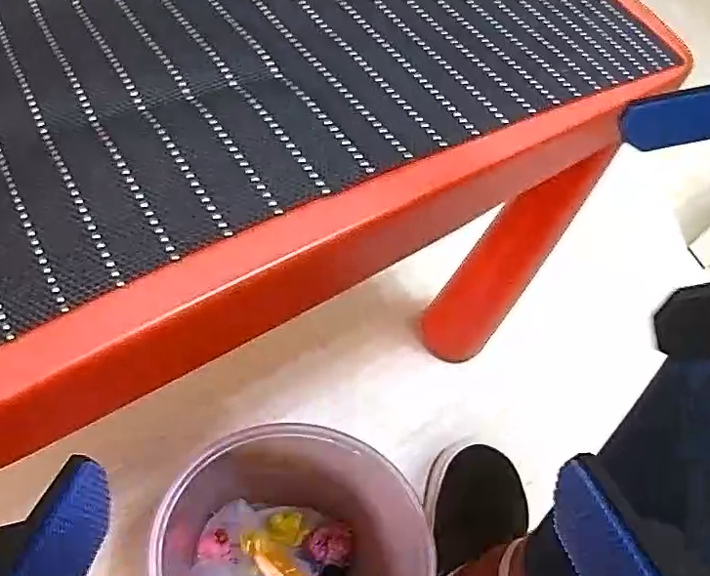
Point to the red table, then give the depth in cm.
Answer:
[131,326], 17.6 cm

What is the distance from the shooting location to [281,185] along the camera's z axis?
0.21 metres

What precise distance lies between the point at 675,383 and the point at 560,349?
0.46 metres

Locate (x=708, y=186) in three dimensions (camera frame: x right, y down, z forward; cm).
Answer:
(72.7, -21.1, 106.9)

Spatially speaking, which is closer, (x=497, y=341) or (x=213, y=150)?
(x=213, y=150)

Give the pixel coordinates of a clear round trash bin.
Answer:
(293, 564)

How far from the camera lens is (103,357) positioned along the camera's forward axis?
17.2 centimetres

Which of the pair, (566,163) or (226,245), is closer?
(226,245)

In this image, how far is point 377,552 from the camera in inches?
19.74

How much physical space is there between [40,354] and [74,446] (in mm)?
489

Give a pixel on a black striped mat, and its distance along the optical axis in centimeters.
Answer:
[91, 83], 22.5 centimeters

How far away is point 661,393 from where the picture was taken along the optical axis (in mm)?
342

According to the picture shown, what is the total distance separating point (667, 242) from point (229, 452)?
0.85 meters

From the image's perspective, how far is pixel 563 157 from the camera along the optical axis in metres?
0.30

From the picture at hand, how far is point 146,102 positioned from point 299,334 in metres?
0.51

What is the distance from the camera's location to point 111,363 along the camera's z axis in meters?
0.18

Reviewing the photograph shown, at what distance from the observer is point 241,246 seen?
19.9 cm

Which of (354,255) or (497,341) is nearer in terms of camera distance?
(354,255)

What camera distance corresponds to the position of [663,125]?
177 mm

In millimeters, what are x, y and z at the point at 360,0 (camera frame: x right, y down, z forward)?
(4, -152, 292)
